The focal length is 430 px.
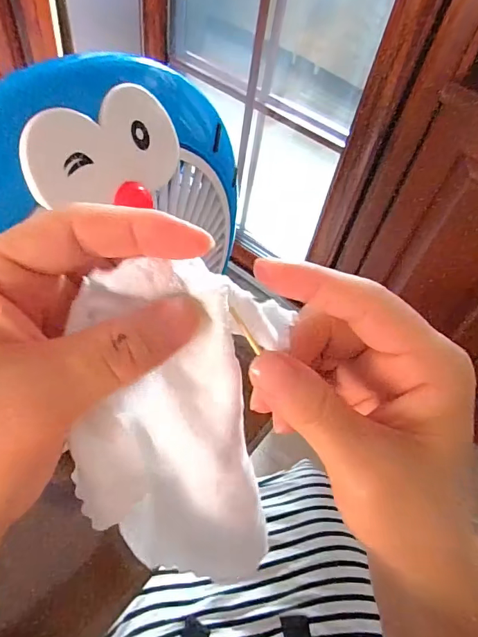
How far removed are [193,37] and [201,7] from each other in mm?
68

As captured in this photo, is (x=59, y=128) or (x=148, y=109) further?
(x=148, y=109)

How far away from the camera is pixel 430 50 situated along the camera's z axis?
2.447 ft

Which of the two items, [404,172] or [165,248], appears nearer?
[165,248]

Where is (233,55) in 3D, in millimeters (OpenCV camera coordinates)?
(-16, -710, 1161)

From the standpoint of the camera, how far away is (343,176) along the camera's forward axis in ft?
3.360

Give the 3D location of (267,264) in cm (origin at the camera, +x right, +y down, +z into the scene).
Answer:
(1.1, -2.0, 15.9)

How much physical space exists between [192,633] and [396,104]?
93.0cm

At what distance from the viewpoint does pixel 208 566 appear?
279 millimetres

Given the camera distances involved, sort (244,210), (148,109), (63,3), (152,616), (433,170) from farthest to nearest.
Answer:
(63,3), (244,210), (433,170), (152,616), (148,109)

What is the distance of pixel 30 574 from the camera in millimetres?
267

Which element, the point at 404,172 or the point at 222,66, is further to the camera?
the point at 222,66

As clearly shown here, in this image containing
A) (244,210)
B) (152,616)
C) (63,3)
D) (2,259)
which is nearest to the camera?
(2,259)

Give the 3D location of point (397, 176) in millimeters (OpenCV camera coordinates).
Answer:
(324, -291, 883)

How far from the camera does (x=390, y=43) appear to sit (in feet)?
2.617

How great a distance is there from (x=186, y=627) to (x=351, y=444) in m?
0.442

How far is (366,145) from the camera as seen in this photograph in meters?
0.939

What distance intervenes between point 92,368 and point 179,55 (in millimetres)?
1269

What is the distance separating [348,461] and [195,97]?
223mm

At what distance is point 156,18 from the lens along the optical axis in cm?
110.2

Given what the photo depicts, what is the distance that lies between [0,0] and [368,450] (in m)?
1.853

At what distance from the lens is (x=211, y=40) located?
114.4 centimetres

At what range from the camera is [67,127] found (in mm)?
198
